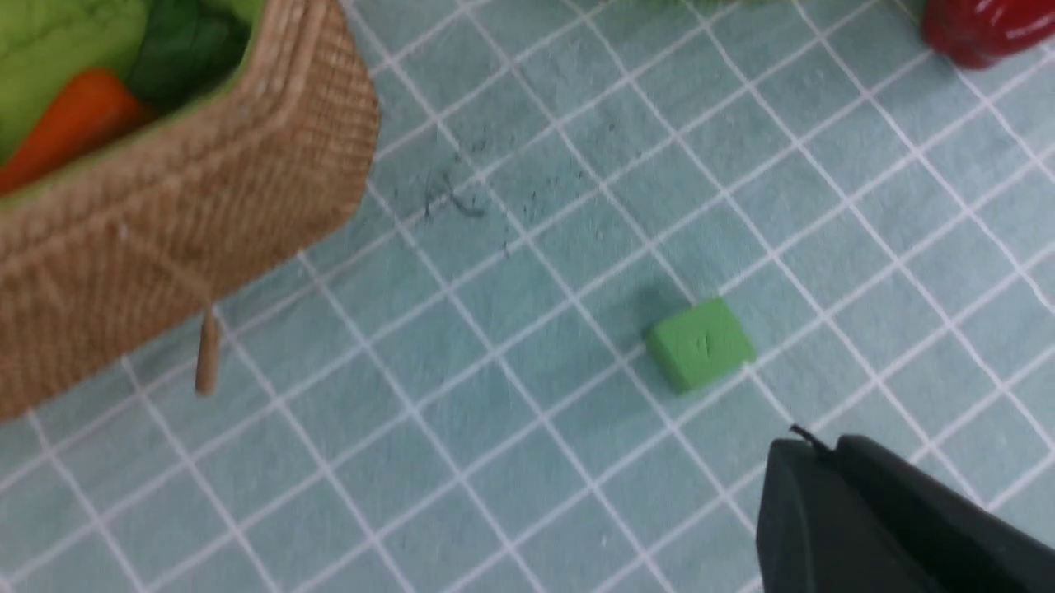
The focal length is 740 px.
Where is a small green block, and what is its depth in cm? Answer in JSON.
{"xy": [697, 343], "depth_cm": 33.7}
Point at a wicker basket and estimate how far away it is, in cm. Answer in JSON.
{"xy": [152, 229], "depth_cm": 25.4}
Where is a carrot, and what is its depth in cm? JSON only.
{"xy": [93, 114], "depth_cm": 33.4}
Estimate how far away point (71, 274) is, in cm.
25.5
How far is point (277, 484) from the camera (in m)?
0.35
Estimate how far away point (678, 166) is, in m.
0.40
